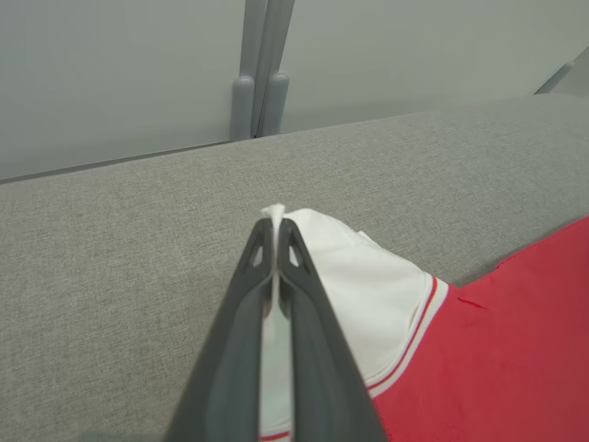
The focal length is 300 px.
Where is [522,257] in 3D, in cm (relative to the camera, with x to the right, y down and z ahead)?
(18.6, 3.0, 25.7)

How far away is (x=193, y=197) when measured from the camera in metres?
0.226

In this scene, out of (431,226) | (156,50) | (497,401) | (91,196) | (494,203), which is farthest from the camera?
(156,50)

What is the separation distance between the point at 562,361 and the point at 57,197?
37.9 centimetres

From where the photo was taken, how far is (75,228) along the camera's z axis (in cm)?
19.2

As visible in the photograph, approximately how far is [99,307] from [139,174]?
11.1 cm

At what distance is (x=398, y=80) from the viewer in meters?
0.675

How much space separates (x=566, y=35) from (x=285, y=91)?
78.5 cm

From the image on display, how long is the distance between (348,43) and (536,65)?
2.174 ft

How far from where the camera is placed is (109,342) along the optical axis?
0.530 ft

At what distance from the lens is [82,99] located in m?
0.414

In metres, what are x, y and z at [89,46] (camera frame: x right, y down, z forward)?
(-0.274, -0.234, 0.360)

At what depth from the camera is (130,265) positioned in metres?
0.186

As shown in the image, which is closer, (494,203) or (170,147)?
(494,203)

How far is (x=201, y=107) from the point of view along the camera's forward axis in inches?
20.51

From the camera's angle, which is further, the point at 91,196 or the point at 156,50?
the point at 156,50

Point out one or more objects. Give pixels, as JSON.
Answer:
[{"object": "white sleeve", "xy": [365, 288]}]

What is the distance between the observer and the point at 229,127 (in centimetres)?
58.8
